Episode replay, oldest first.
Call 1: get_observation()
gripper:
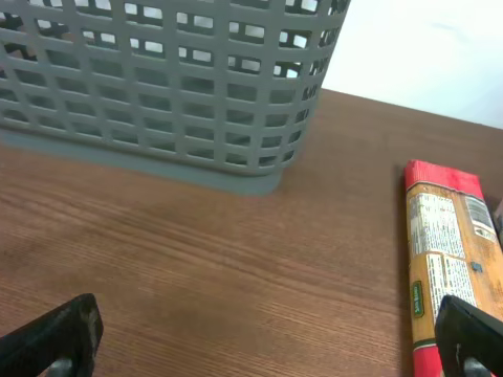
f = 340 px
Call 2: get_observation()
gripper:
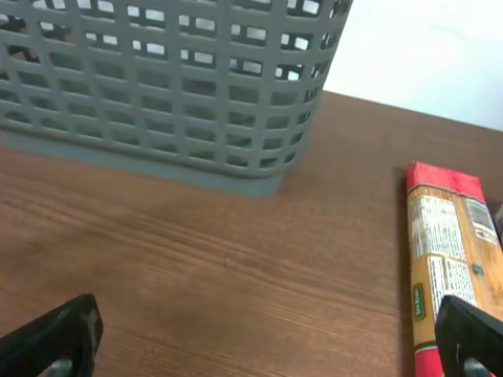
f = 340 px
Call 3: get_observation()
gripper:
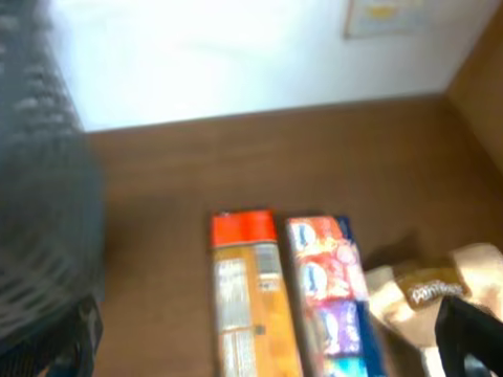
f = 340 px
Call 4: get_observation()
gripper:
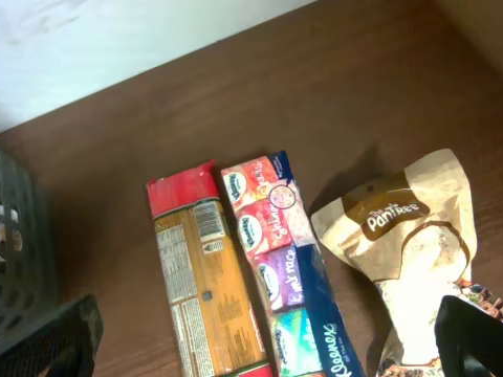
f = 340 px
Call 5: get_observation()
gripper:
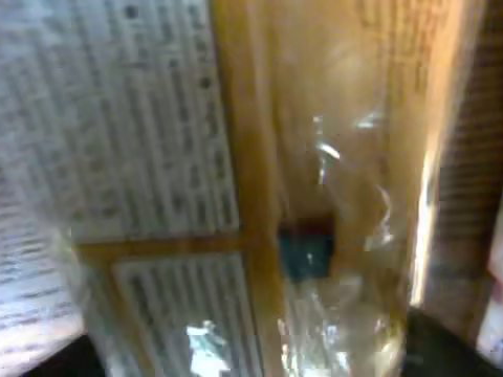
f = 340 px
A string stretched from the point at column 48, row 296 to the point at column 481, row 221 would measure 12.2 centimeters.
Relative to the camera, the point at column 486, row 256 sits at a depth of 9.3 centimeters.
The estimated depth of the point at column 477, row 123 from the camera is 7.7 centimeters.
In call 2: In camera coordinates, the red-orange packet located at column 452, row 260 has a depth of 27.6 centimeters.
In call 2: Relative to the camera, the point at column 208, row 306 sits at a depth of 26.2 centimeters.
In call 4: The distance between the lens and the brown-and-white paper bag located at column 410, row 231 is 31.1 centimeters.
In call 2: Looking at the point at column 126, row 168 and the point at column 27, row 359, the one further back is the point at column 126, row 168.
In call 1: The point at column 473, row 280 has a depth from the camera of 26.3 centimeters.
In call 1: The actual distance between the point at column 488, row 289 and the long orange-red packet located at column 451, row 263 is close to 3.2 centimeters.
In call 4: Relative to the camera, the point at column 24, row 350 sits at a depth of 7.0 centimeters.
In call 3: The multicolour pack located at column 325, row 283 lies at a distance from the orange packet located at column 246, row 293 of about 9.1 centimeters.
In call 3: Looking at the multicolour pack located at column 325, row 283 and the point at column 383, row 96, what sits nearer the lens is the multicolour pack located at column 325, row 283.
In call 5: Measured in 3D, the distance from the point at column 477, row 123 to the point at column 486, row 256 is 4.0 centimeters.
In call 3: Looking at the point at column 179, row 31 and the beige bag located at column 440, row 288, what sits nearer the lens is the beige bag located at column 440, row 288.
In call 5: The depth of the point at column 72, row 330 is 10.4 centimeters.
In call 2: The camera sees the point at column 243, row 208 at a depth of 34.8 centimeters.
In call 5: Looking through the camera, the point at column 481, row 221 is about 8.8 centimeters away.
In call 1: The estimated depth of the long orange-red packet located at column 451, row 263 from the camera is 27.3 centimeters.
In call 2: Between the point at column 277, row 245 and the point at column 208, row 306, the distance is 8.6 centimeters.
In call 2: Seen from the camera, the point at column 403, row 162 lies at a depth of 44.5 centimeters.
